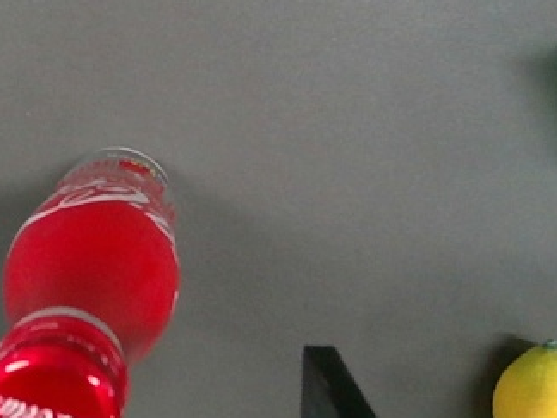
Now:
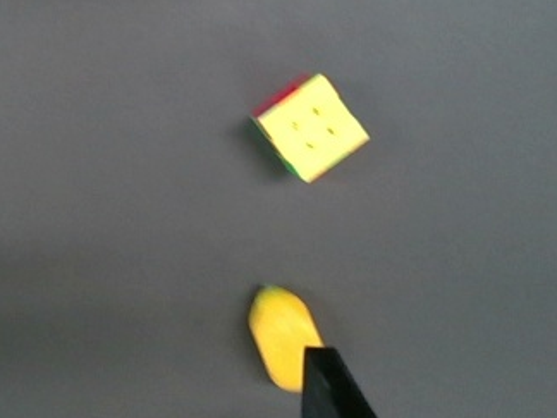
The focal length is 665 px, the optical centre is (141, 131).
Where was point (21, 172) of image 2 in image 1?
[152, 62]
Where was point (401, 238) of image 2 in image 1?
out of view
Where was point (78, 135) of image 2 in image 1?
[266, 14]
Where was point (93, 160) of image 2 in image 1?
[283, 66]
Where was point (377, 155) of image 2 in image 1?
out of view
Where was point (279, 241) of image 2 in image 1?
out of view
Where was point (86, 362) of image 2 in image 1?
[196, 413]
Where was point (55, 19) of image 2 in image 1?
out of view
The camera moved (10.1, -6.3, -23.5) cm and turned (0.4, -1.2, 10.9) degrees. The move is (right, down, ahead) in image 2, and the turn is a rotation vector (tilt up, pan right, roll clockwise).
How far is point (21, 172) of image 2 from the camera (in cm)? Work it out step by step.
Same point in image 1: (152, 62)
Lens distortion: small
Corrected for the turn = (152, 62) rotated by (-0.4, 1.2, -10.9) degrees = (153, 64)
Shift in x = 153 − 21 = 132 px
Pixels from centre = 153 − 141 = 12 px
Depth = (focal length × move right − pixels from centre × move ahead) ÷ shift = (665 × 10.1 − 12 × (-23.5)) ÷ 132 = (6716.5 − (-282)) ÷ 132 = 6998.5 ÷ 132 = 53.0 cm
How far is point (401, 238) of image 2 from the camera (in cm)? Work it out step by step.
Same point in image 1: out of view, so can't triangulate
Estimated depth ≈ 53.2 cm
